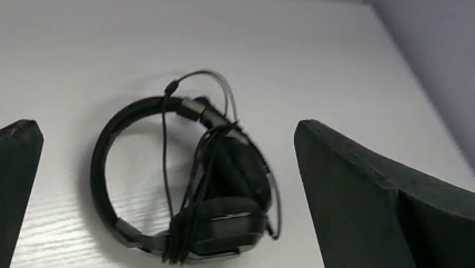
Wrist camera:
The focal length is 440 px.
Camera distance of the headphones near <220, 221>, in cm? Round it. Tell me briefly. Roughly 38 cm.
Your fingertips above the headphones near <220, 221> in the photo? Yes.
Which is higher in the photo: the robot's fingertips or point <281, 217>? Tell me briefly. In the photo, the robot's fingertips appear higher than point <281, 217>.
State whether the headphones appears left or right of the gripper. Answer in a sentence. It's right for the headphones.
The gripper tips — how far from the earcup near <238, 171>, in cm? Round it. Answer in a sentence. The earcup near <238, 171> is 29 cm away.
